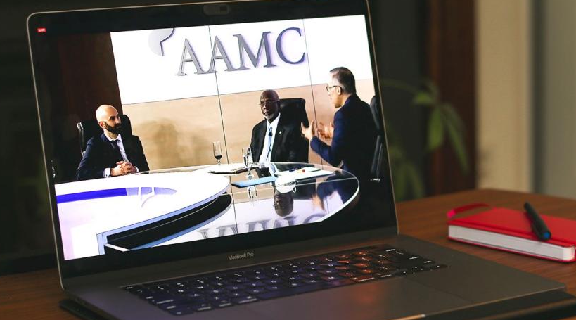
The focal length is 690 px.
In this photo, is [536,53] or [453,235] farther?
[536,53]

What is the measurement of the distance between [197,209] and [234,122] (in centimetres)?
13

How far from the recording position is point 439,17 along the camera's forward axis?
2.47 metres

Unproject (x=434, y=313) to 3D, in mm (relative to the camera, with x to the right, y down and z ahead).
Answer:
(143, 149, 672)

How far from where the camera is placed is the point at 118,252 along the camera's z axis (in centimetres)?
84

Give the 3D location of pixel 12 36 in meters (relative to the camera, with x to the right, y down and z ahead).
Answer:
(-0.74, -0.33, 1.86)

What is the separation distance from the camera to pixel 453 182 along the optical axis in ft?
8.48

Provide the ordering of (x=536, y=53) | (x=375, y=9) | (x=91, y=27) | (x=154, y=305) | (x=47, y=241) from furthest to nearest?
(x=536, y=53), (x=375, y=9), (x=47, y=241), (x=91, y=27), (x=154, y=305)

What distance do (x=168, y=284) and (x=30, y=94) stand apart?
1.27 meters

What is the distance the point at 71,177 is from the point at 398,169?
1601 millimetres

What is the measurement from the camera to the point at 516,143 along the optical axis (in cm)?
285

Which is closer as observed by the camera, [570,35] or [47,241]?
[47,241]

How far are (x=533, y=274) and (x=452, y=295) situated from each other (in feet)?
0.41

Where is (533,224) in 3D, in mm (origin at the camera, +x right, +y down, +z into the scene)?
(332, 87, 935)

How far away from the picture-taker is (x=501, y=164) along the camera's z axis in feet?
9.22

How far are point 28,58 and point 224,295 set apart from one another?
1230 mm

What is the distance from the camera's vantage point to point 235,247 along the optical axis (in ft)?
2.95

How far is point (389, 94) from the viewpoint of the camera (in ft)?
8.05

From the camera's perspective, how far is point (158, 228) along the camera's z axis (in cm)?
86

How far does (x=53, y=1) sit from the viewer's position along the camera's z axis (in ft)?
6.35

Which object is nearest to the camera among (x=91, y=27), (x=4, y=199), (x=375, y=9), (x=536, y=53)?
(x=91, y=27)

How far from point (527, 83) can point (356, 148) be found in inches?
81.4

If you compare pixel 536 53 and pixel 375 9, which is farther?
pixel 536 53
